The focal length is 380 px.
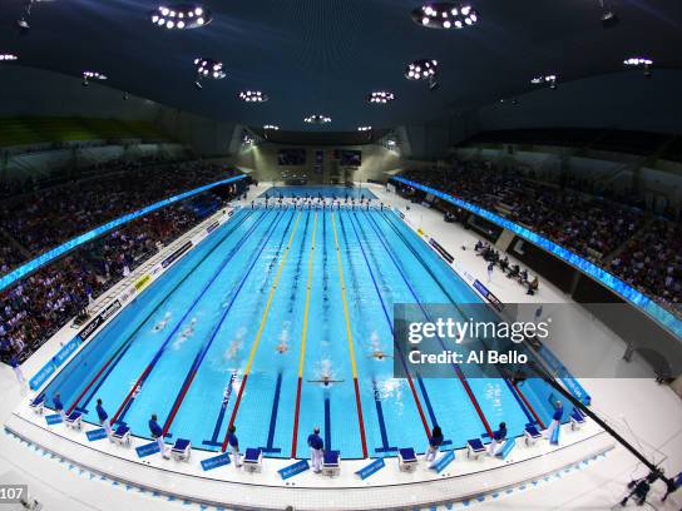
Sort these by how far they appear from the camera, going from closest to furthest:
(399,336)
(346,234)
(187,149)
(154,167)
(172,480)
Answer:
1. (172,480)
2. (399,336)
3. (346,234)
4. (154,167)
5. (187,149)

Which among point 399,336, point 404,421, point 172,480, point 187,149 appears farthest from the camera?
point 187,149

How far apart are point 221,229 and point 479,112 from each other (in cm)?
2655

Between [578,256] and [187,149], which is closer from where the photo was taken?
[578,256]

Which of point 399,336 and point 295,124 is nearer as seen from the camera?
point 399,336

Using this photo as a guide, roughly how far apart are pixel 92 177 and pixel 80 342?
14.4 m

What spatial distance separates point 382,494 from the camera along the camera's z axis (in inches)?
250

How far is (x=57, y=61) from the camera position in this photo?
41.9ft

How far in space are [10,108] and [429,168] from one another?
32.3 metres

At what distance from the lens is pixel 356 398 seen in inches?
363

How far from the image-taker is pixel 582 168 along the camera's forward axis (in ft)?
67.1

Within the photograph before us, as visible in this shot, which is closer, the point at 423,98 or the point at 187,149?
the point at 423,98

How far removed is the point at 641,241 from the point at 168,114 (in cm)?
3795

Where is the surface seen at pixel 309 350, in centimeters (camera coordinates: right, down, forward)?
(-95, 276, 1110)

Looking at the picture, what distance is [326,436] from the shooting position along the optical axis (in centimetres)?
805

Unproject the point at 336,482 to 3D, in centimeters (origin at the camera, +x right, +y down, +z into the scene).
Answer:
(-8, 386, 648)

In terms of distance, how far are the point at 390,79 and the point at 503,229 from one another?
35.2 feet

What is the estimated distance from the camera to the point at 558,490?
6.52 metres

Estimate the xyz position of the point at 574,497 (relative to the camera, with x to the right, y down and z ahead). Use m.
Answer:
(3.77, 3.93, 6.35)

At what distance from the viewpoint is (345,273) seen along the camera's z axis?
56.0 ft

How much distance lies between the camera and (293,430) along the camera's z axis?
8.17 m

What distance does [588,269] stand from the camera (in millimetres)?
12139

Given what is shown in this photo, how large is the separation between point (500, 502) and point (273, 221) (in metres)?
23.1
